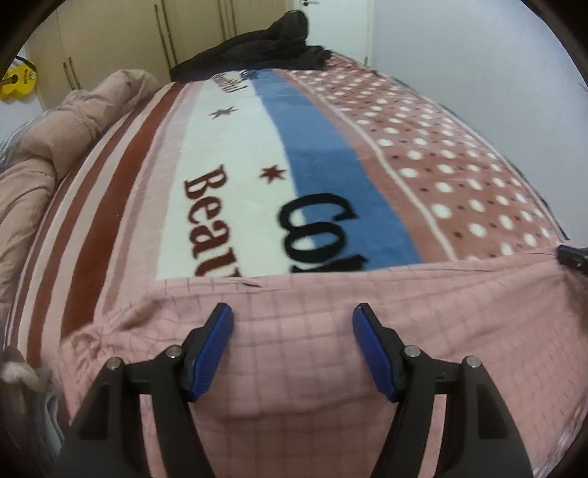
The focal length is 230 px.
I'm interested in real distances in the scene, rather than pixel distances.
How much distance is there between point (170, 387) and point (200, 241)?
0.490 feet

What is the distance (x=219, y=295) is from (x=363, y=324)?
0.298 ft

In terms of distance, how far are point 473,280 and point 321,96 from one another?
0.393 metres

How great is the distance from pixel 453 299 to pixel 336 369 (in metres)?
0.094

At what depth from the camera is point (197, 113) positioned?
0.358m

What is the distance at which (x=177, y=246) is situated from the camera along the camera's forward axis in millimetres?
185

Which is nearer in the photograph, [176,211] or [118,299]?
[118,299]

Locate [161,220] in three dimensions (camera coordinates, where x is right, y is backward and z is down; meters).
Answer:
(-0.137, -0.207, -0.029)

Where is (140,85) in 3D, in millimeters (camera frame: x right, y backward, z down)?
(-538, -504, -580)

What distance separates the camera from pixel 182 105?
41.2 centimetres

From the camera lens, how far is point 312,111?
0.309 m

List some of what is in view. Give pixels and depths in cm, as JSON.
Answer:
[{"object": "black lettering", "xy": [320, 232], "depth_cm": 17.9}, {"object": "pink checked fabric pants", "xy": [312, 331], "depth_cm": 12.7}, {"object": "patterned fleece blanket", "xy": [423, 154], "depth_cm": 23.1}]

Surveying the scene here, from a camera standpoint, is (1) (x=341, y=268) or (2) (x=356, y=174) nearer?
(1) (x=341, y=268)

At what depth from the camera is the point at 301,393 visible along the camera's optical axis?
0.105 meters

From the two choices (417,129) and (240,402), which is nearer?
(240,402)

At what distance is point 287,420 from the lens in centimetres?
9.7

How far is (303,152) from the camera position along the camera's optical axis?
0.242m

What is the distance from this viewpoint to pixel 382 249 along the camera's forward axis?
165 mm
